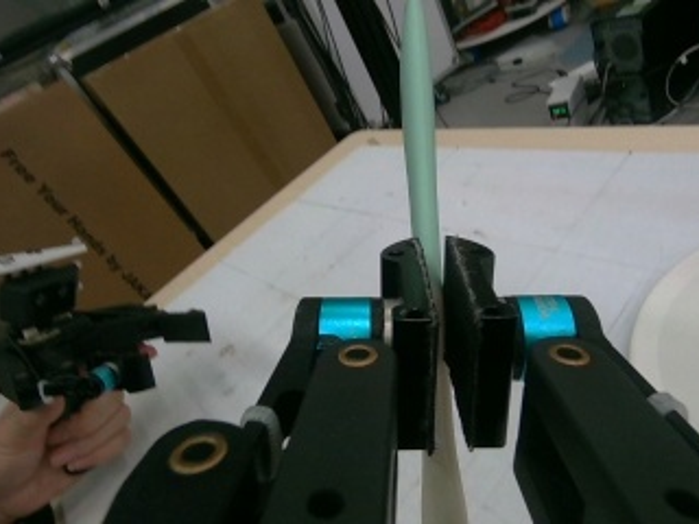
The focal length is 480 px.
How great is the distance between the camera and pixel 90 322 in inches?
14.27

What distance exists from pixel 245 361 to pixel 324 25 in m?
1.410

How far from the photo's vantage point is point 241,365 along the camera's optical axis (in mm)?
425

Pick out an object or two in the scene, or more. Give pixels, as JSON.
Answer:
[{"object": "green handle", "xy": [420, 164]}]

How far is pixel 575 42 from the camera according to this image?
223.8cm

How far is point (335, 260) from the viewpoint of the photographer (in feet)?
1.589

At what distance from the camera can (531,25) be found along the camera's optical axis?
2523 mm

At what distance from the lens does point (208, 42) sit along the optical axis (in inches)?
74.16

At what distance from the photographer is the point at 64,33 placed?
1083 millimetres

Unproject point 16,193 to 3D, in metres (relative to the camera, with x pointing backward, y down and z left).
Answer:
(-1.691, -0.233, 1.125)

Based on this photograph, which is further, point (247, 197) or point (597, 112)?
point (247, 197)

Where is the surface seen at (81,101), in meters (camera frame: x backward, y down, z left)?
(-1.731, -0.563, 0.934)

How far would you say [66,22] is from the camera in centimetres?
107.3

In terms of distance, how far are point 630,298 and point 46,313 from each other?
0.393 metres

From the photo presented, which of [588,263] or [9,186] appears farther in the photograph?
[9,186]

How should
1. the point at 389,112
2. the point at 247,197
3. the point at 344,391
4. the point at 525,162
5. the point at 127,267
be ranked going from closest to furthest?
the point at 344,391 < the point at 525,162 < the point at 389,112 < the point at 127,267 < the point at 247,197

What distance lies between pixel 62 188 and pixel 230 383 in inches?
65.36

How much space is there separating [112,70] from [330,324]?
199.3 cm
